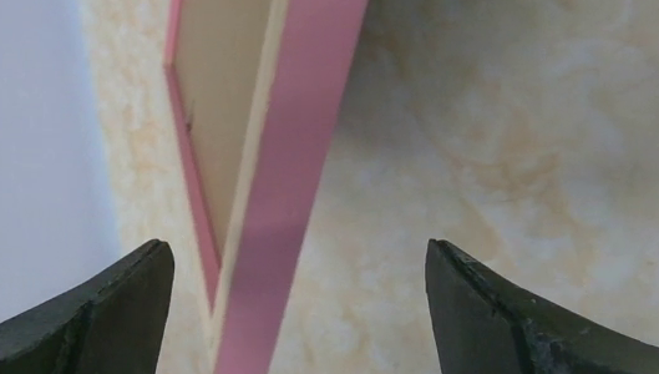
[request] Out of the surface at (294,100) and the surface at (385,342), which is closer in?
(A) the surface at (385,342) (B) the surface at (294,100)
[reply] B
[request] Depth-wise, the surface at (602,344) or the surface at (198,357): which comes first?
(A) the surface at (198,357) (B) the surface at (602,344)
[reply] B
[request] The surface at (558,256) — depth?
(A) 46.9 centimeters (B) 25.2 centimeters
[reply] B
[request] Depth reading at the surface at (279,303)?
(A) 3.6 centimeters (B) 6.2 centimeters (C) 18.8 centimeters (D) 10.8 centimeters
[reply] C
